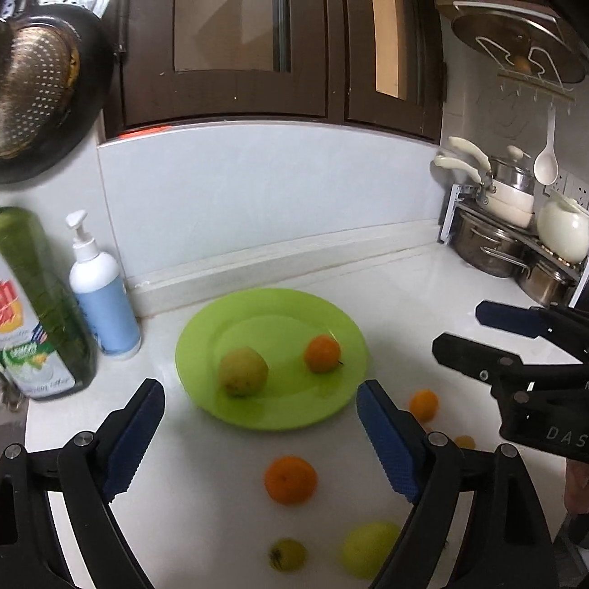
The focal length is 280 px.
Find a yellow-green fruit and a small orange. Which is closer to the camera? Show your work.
Yellow-green fruit: pixel (242, 371), depth ~ 25.2 cm
Small orange: pixel (322, 353), depth ~ 28.0 cm
Depths: 25.2 < 28.0
Answer: yellow-green fruit
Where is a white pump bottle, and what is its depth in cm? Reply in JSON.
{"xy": [105, 298], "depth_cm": 25.9}
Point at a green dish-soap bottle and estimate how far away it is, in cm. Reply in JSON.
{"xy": [23, 298], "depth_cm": 18.5}
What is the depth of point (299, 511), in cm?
18.3
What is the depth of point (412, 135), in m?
0.489
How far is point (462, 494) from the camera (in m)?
0.167
